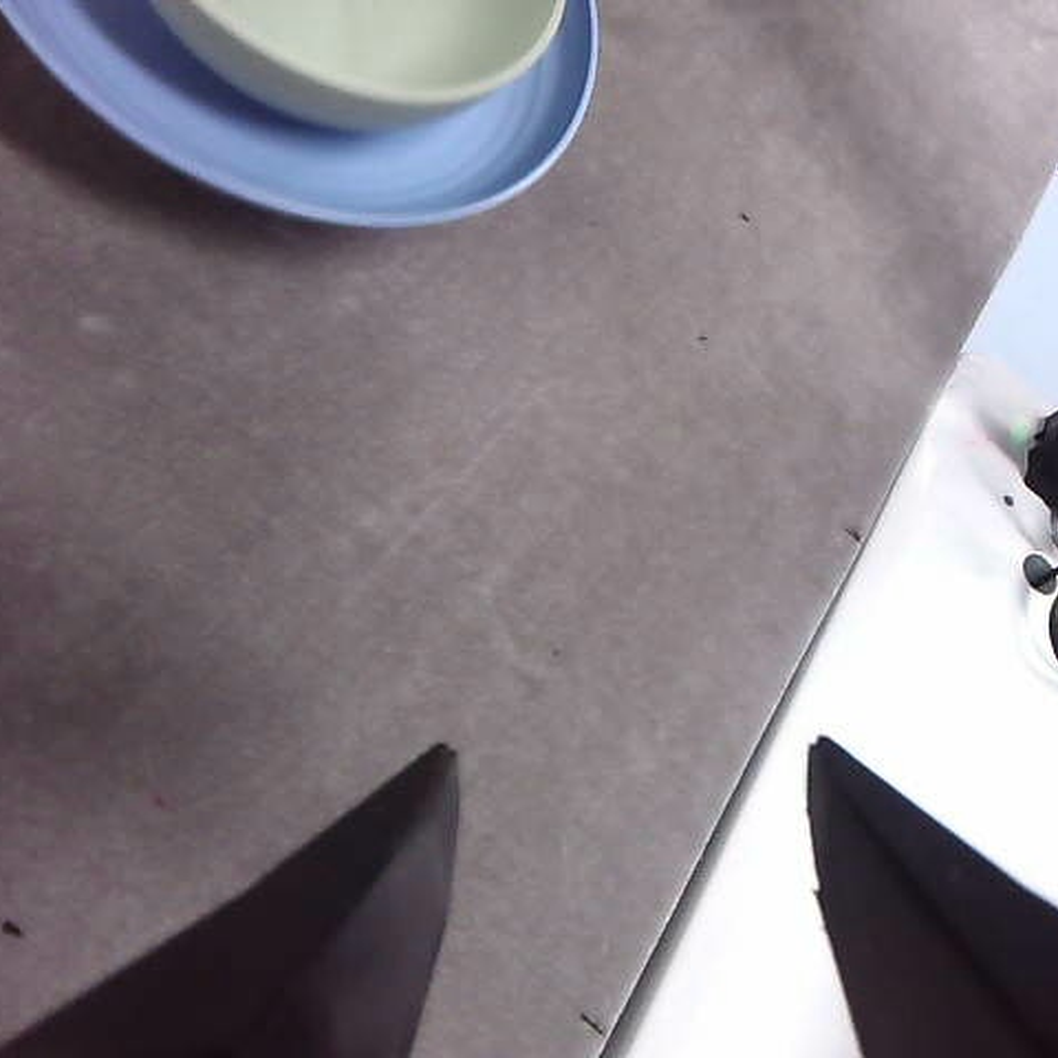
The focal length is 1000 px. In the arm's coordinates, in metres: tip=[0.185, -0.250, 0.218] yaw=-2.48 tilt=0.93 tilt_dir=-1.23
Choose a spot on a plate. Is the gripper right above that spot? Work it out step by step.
Plate: at (424, 166)
Spot straight below the gripper: (367, 951)
Gap right in the picture ≈ -0.017 m, ignoring height (the point only appears right of the landing spot because of the viewpoint)
Gap up in the picture ≈ 0.284 m
Picture right, in the arm's axes = (cos(yaw), sin(yaw)) = (cos(-2.48), sin(-2.48)) = (-0.789, -0.614)
Picture up, in the arm's axes = (-sin(yaw), cos(yaw)) = (0.614, -0.789)
Move = gap right × picture right + gap up × picture up = -0.017 × (-0.789, -0.614) + 0.284 × (0.614, -0.789) = (0.188, -0.214) m
Target = tip + move = (0.185, -0.250) + (0.188, -0.214) = (0.373, -0.464) m
Distance to move = √(0.188² + (-0.214)²) = 0.285 m
Lined up (within 0.02 m)? 0.285 ≥ 0.02, so no
